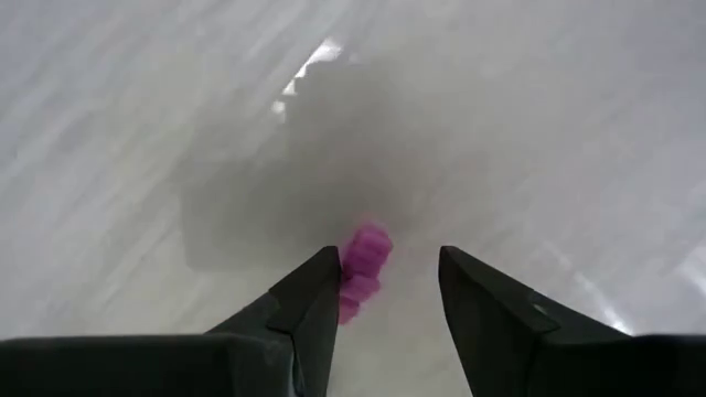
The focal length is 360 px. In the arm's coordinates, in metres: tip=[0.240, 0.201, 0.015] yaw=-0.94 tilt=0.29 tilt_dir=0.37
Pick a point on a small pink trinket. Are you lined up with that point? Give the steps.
Small pink trinket: at (363, 265)
Where the gripper would land: (389, 264)
Error right in the image ≈ -0.008 m
Error up in the image ≈ 0.001 m
Image right, in the arm's axes = (cos(yaw), sin(yaw)) = (cos(-0.94), sin(-0.94)) = (0.590, -0.808)
Image up, in the arm's axes = (-sin(yaw), cos(yaw)) = (0.808, 0.590)
Move = error right * image right + error up * image up = -0.008 * (0.590, -0.808) + 0.001 * (0.808, 0.590) = (-0.004, 0.007) m
Goal = tip + move = (0.240, 0.201) + (-0.004, 0.007) = (0.236, 0.208) m
Distance to move = sqrt((-0.004)^2 + 0.007^2) = 0.008 m
Lined up (within 0.02 m)? 0.008 < 0.02, so yes
